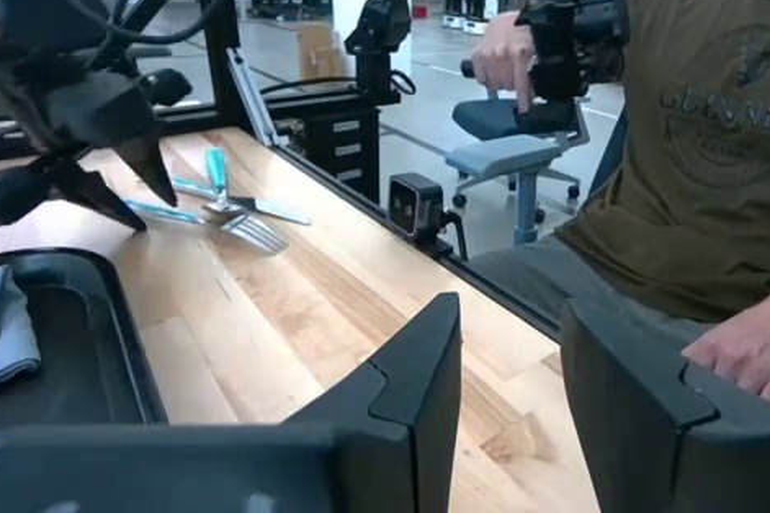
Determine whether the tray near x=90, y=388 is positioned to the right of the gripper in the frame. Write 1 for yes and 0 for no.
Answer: 0
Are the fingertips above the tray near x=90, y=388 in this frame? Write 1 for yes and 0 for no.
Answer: 1.
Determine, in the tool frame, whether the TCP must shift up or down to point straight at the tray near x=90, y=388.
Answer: Shift down.
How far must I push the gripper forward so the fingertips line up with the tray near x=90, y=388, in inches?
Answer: Around 6.1 inches forward.
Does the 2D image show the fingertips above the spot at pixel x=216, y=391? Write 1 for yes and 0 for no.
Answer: 1.
